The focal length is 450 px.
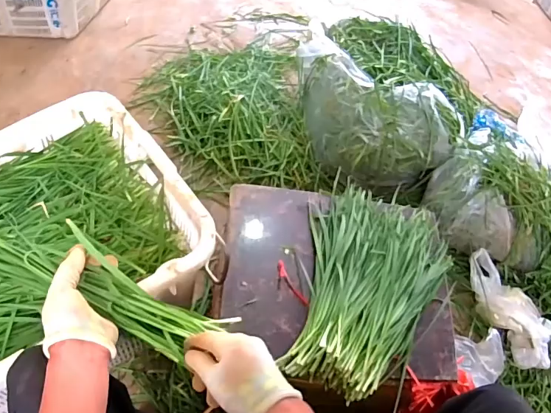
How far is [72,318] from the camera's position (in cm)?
41.2

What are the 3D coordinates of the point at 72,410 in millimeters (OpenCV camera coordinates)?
(-194, 196, 374)

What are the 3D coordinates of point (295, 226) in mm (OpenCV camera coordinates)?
(38, 37, 862)

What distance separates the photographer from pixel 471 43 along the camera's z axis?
78.33 inches

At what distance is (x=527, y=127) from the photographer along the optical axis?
5.094ft

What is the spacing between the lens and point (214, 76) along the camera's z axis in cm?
139.2

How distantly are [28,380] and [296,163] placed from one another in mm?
955

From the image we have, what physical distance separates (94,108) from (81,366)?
0.63 m

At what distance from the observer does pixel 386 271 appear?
0.75 meters

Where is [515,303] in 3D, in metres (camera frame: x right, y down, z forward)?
(0.626, 0.220, 1.028)

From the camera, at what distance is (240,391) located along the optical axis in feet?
1.36

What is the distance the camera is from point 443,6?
219.1 cm

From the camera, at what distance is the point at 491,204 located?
1.08m

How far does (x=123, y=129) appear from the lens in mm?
838
